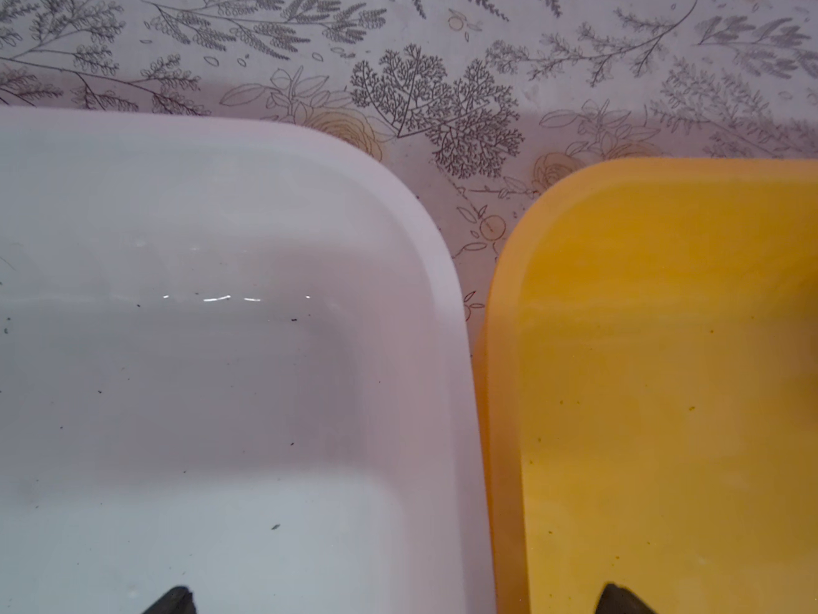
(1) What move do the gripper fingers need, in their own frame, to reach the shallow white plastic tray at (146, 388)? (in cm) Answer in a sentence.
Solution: The arm brings its fingertips to the shallow white plastic tray by translating the gripper 10 cm to the left, 1 cm up and 8 cm forward.
